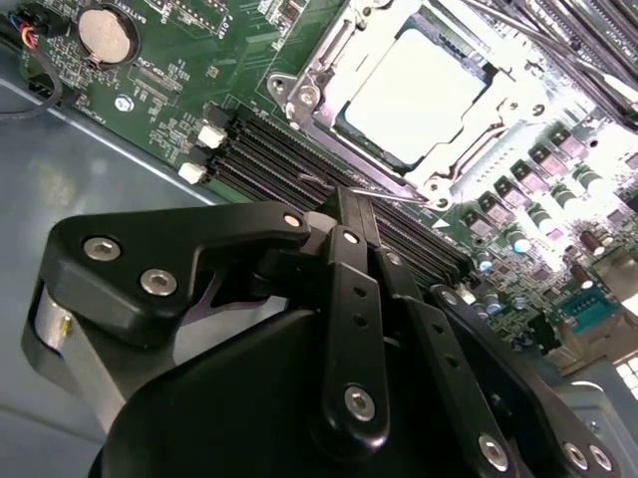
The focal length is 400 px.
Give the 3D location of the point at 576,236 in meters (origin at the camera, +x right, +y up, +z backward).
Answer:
(0.133, 0.000, -0.200)

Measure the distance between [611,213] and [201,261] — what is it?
7.84 inches

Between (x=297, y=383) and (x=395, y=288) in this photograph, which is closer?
(x=297, y=383)

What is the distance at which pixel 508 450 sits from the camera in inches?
2.74

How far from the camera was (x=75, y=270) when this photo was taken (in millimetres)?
69

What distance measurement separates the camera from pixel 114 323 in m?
0.071

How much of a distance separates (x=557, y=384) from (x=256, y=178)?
196mm

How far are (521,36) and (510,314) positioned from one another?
154 mm

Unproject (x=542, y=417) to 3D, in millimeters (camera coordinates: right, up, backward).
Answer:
(50, -40, -86)

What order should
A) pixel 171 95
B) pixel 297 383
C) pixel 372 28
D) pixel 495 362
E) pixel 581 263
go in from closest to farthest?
pixel 297 383
pixel 495 362
pixel 372 28
pixel 171 95
pixel 581 263

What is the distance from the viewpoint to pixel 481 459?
0.064 meters

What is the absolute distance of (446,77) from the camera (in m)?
0.154

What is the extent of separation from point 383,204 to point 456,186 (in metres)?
0.035

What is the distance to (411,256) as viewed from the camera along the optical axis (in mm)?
210

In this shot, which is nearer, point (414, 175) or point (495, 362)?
point (495, 362)

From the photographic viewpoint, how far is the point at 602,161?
17.8 centimetres

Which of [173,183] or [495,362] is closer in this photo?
[495,362]

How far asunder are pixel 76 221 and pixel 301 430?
0.192 ft

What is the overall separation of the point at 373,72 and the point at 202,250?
0.106 m

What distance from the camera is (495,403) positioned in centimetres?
9.7

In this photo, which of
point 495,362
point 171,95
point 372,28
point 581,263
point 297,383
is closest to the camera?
point 297,383

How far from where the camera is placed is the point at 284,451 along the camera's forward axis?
0.198 ft

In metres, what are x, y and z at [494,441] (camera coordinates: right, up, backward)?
(0.031, -0.037, -0.069)
